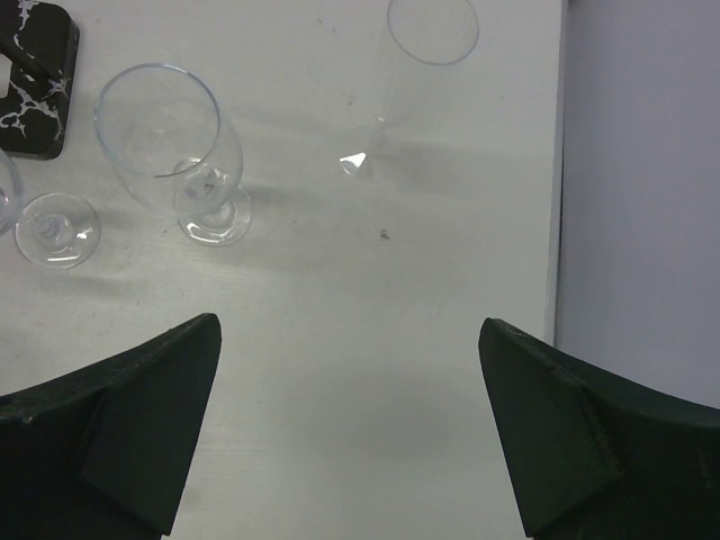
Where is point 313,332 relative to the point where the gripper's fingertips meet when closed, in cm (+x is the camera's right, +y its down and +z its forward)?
(-3.9, 4.2, 27.3)

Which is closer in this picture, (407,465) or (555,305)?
(407,465)

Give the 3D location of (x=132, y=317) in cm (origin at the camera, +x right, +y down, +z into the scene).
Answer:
(-20.3, 4.4, 39.5)

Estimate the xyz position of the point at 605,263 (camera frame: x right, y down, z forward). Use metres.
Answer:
(0.252, -0.005, 0.447)

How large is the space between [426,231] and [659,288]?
213 millimetres

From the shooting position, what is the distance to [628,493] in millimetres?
69

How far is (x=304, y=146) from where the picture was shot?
43.9cm

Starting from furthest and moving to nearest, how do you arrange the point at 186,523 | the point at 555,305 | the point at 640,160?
the point at 555,305 > the point at 640,160 > the point at 186,523

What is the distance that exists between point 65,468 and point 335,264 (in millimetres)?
366

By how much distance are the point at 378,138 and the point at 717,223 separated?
29.8cm

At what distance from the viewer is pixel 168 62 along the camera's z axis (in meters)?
0.423

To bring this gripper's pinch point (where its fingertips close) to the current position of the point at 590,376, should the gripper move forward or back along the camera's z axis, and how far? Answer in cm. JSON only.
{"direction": "back", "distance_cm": 5.9}

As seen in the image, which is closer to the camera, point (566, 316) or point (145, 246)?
point (145, 246)

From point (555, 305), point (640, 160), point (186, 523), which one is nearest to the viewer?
point (186, 523)

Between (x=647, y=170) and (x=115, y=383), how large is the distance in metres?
0.468

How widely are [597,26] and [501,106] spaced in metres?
0.150

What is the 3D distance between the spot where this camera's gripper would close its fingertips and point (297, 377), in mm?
284

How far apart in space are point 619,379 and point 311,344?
0.348 meters

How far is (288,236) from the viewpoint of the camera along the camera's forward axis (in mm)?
427

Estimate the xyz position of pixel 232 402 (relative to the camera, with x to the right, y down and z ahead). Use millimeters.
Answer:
(-114, 122, 403)

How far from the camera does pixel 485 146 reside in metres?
0.474

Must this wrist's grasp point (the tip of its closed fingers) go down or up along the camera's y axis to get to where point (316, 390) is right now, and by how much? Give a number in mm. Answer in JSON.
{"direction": "down", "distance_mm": 97}

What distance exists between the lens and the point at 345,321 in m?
0.429

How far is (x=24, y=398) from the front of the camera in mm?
76

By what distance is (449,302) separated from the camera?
17.68 inches

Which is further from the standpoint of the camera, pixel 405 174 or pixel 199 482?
pixel 405 174

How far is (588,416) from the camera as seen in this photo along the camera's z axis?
80 mm
